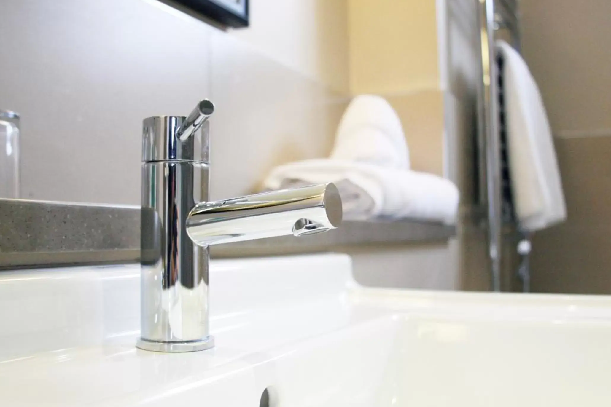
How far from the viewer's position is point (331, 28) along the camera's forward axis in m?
1.28

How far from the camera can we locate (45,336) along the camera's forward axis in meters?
0.38

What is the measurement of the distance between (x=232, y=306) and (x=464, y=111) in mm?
1118

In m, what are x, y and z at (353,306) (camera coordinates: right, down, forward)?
(0.05, 0.11, 0.67)

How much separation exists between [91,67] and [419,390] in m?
0.46

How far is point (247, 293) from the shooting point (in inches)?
22.2

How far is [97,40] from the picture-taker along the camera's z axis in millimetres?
653

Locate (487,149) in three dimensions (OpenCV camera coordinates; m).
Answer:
(0.42, -0.12, 1.43)

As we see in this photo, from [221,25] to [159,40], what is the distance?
0.16 m

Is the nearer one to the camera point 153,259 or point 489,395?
point 153,259

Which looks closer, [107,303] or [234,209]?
[234,209]

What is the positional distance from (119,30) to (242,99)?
0.87 feet

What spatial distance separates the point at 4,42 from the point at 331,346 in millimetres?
396

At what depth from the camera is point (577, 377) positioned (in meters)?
0.51

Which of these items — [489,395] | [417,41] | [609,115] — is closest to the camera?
[489,395]

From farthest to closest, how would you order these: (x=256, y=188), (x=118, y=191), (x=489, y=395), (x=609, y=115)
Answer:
(x=609, y=115)
(x=256, y=188)
(x=118, y=191)
(x=489, y=395)

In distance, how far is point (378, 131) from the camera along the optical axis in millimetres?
1124

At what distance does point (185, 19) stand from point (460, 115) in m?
0.85

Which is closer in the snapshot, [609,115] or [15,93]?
[15,93]

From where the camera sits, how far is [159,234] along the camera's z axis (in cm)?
40

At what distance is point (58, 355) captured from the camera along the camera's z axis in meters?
0.38

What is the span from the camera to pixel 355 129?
1.12m

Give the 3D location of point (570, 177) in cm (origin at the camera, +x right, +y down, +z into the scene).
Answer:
(80, -8, 188)
